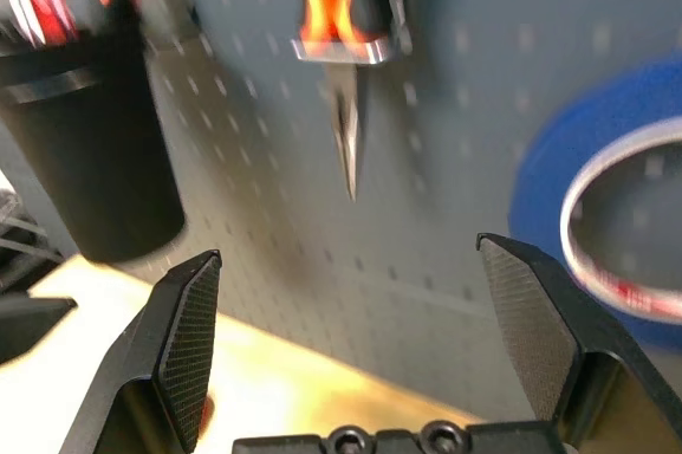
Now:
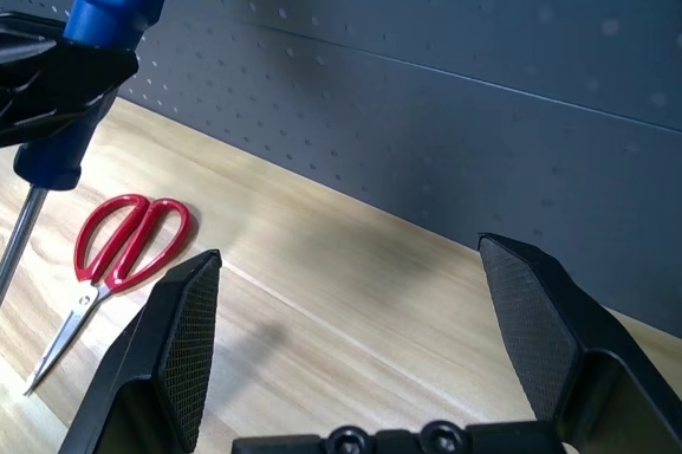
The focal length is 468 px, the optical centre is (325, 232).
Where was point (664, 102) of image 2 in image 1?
hidden
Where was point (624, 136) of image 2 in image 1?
hidden
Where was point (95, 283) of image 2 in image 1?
out of view
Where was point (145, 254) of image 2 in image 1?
hidden
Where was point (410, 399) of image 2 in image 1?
out of view
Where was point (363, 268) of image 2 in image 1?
hidden
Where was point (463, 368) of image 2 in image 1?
out of view
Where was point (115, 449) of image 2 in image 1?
on the gripper
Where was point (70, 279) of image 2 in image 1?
out of view
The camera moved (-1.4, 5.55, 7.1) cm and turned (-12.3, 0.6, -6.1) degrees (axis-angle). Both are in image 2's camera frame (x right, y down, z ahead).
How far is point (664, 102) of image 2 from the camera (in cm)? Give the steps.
Same point in image 1: hidden, so can't triangulate
Depth ≈ 19.6 cm
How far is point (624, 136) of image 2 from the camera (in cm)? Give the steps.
Same point in image 1: hidden, so can't triangulate
Depth ≈ 21.6 cm
